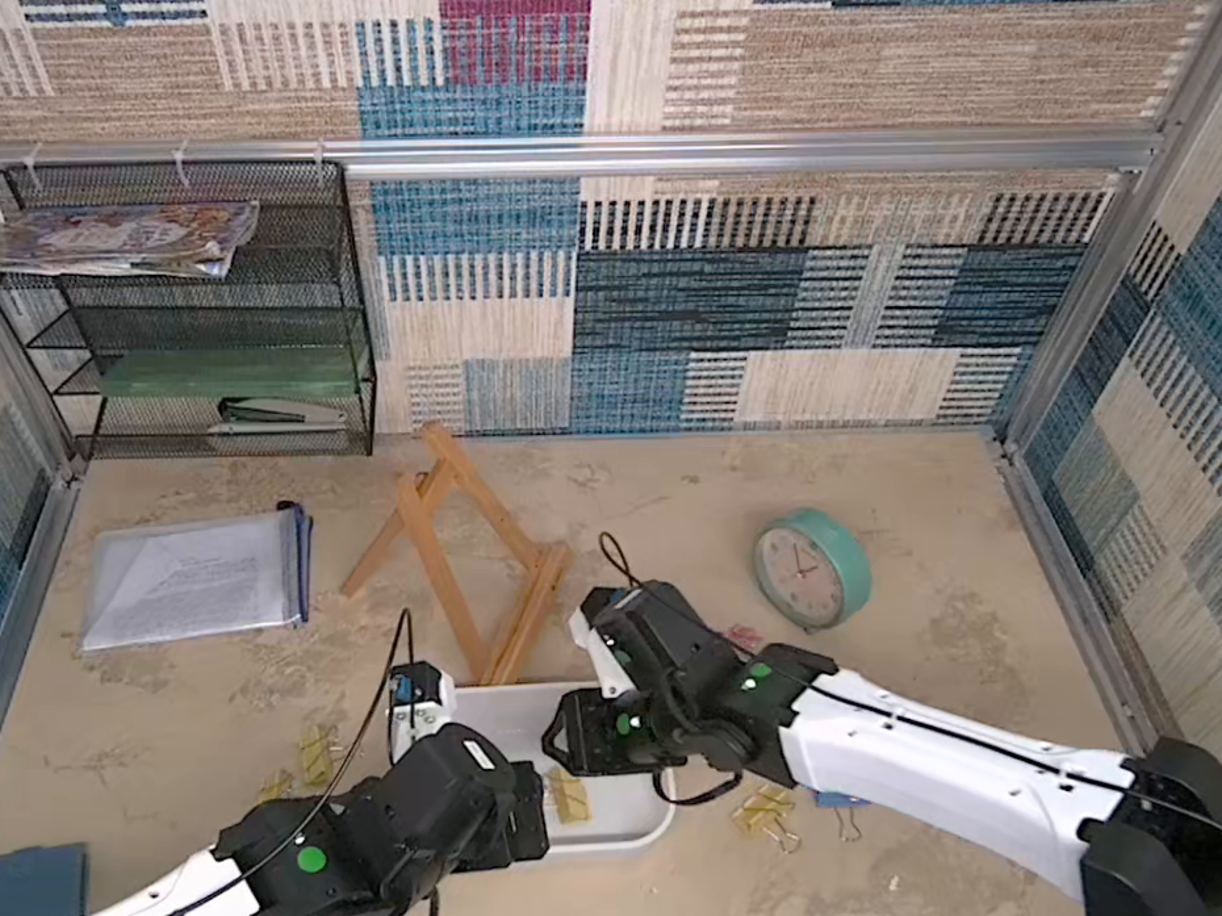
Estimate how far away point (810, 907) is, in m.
0.871
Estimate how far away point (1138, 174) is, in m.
0.971
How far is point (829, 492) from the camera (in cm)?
118.8
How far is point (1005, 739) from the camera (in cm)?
52.6
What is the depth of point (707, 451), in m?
1.223
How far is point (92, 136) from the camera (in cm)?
94.2
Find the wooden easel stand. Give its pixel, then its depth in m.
(415, 494), 0.874 m
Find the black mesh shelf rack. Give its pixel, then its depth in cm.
(135, 363), 111.6 cm
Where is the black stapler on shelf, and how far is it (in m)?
(238, 415), 1.131 m
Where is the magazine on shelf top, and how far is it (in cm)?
(183, 238), 88.5 cm
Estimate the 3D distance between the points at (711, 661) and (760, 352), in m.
0.610
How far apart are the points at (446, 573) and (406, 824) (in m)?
0.370
